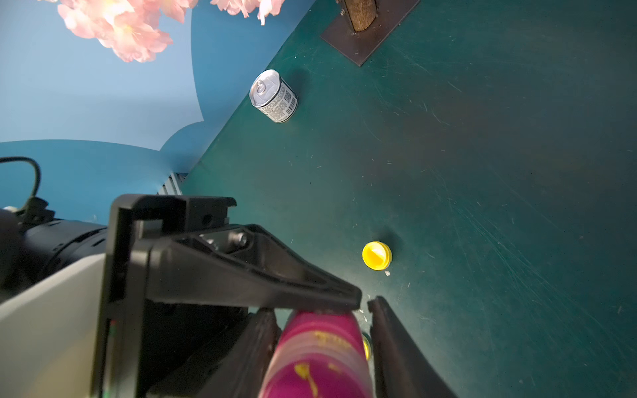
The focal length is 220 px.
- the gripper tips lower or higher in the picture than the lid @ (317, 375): higher
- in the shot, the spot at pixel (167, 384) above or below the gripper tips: below
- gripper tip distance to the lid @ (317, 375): 2.6 cm
